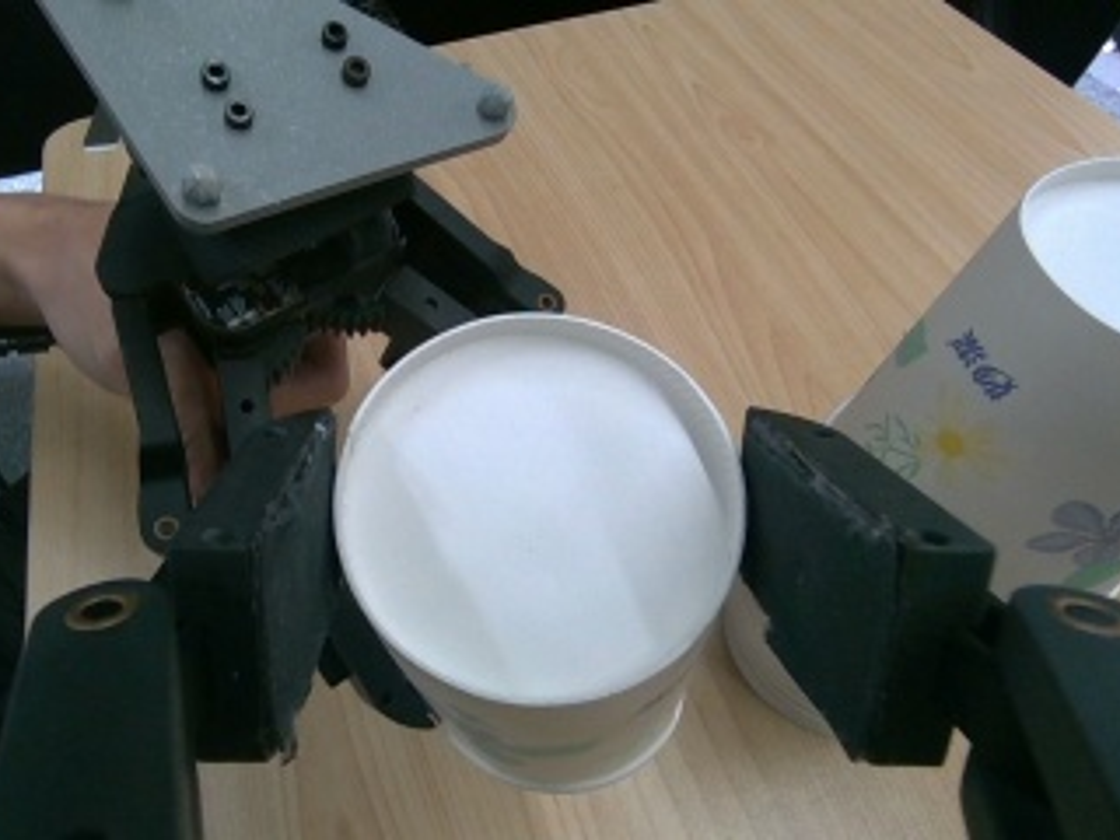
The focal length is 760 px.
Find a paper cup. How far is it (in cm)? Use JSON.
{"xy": [540, 502], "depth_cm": 9.1}
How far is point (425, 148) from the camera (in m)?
0.138
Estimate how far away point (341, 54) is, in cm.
13.5
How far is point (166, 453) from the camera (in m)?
0.155
